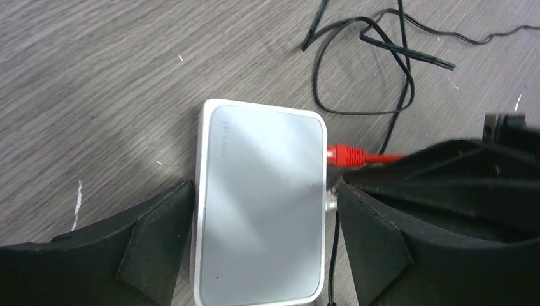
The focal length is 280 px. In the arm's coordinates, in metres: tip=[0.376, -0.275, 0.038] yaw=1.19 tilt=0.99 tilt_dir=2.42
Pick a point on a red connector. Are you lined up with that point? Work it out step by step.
Red connector: at (346, 156)
Spot straight below the gripper: (265, 187)
Error right in the picture ≈ 0.053 m
Error up in the picture ≈ 0.018 m
Picture right, in the arm's axes = (cos(yaw), sin(yaw)) = (cos(1.19), sin(1.19)) = (0.372, 0.928)
Picture up, in the arm's axes = (-sin(yaw), cos(yaw)) = (-0.928, 0.372)
Move = error right × picture right + error up × picture up = 0.053 × (0.372, 0.928) + 0.018 × (-0.928, 0.372) = (0.003, 0.056) m
New position = tip + move = (0.376, -0.275) + (0.003, 0.056) = (0.379, -0.219) m
Distance to move = √(0.003² + 0.056²) = 0.056 m
Lined up (within 0.02 m)? 0.056 ≥ 0.02, so no
